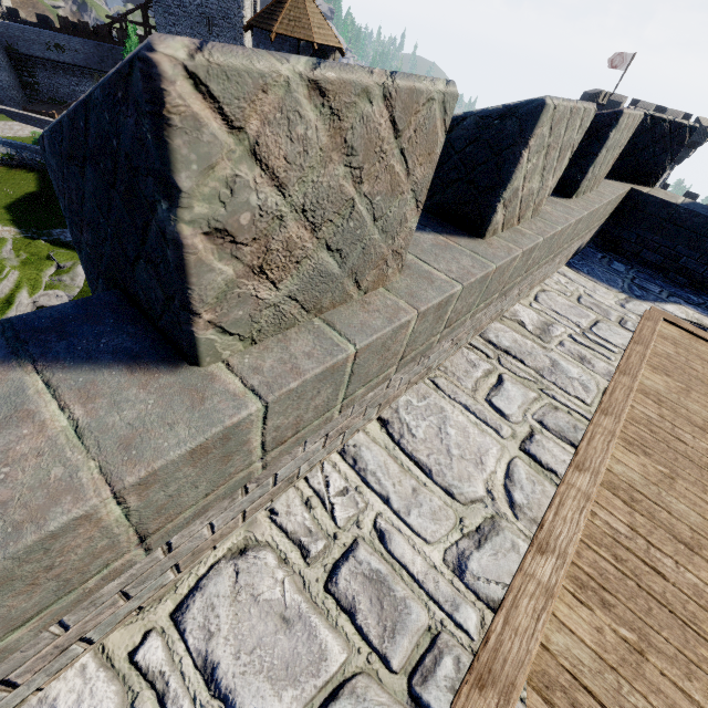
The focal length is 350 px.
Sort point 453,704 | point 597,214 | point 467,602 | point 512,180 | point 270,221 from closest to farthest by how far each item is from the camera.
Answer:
point 270,221
point 453,704
point 467,602
point 512,180
point 597,214

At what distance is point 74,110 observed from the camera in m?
1.11

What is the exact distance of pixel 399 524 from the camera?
213 cm

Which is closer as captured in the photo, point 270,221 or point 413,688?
point 270,221

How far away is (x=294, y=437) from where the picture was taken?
1738 millimetres

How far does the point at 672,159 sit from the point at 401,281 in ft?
23.0

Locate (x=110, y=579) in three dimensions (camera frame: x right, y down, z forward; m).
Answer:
(-0.87, 0.80, 1.26)

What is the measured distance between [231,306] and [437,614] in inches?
72.5

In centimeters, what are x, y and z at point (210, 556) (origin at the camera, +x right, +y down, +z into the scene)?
(-74, 105, 182)

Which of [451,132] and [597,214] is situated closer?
[451,132]

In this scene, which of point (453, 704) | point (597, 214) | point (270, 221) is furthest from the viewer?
point (597, 214)

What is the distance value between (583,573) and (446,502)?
0.88 meters

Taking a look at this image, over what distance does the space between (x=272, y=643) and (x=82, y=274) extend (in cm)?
2849

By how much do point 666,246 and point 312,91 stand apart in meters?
7.47

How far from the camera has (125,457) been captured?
1.08m

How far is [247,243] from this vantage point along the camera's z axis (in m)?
1.19

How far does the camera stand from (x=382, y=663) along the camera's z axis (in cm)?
165

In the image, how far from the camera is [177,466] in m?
1.16

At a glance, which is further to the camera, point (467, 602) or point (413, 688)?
point (467, 602)

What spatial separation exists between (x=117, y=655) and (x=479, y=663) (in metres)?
1.63

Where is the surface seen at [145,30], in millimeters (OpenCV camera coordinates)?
(-24906, -38648, 42281)

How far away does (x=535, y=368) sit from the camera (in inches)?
138

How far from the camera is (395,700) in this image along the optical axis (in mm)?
1569
